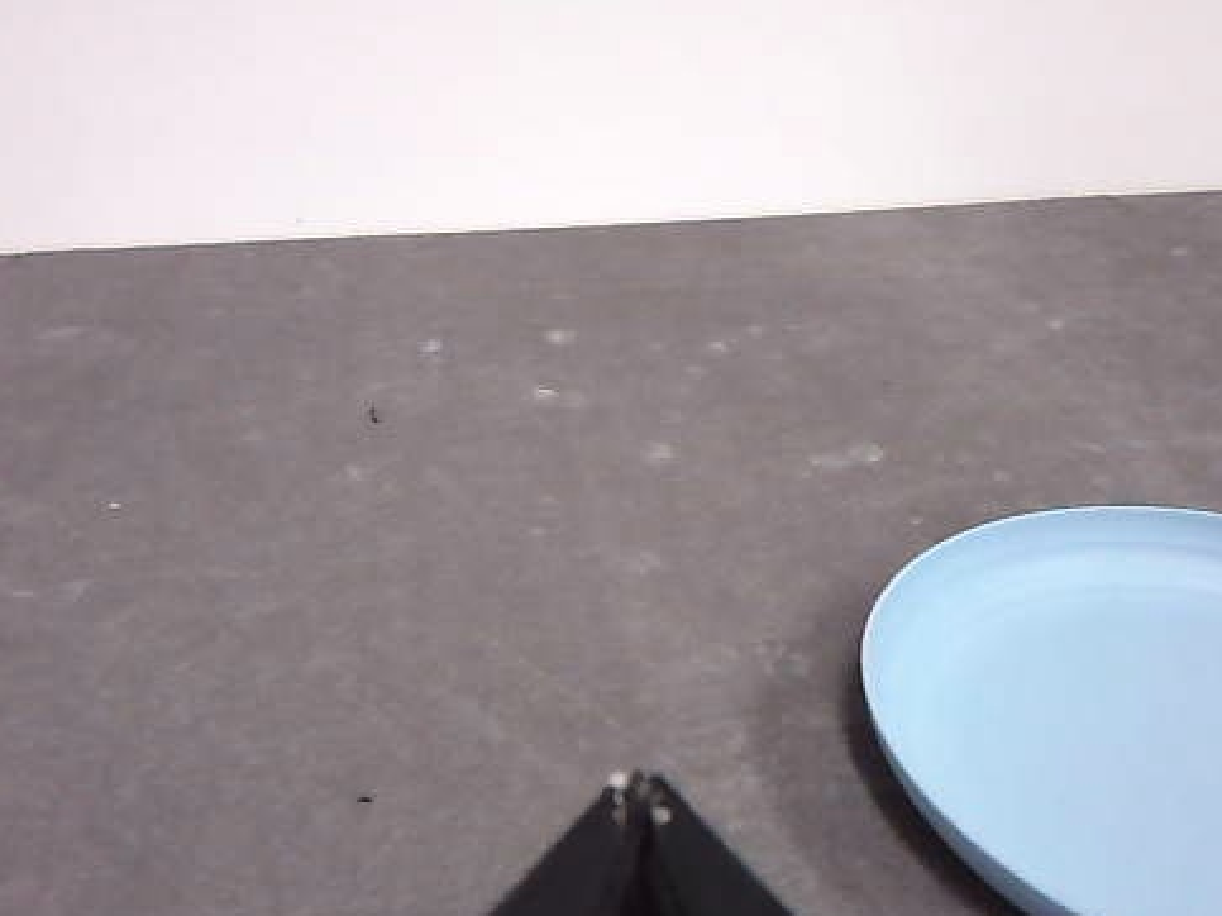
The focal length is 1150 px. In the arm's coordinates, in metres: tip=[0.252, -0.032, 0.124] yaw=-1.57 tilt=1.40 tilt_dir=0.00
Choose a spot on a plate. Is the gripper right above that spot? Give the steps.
Plate: at (1177, 747)
Spot straight below the gripper: below the picture
Offset right in the picture ≈ 0.146 m
Offset up in the picture ≈ 0.144 m
Picture right, in the arm's axes = (cos(yaw), sin(yaw)) = (cos(-1.57), sin(-1.57)) = (0.001, -1.000)
Picture up, in the arm's axes = (-sin(yaw), cos(yaw)) = (1.000, 0.001)
Move = offset right × picture right + offset up × picture up = 0.146 × (0.001, -1.000) + 0.144 × (1.000, 0.001) = (0.144, -0.146) m
New position = tip + move = (0.252, -0.032) + (0.144, -0.146) = (0.396, -0.178) m
Distance to move = √(0.144² + (-0.146)²) = 0.205 m
Lined up (within 0.02 m)? 0.205 ≥ 0.02, so no
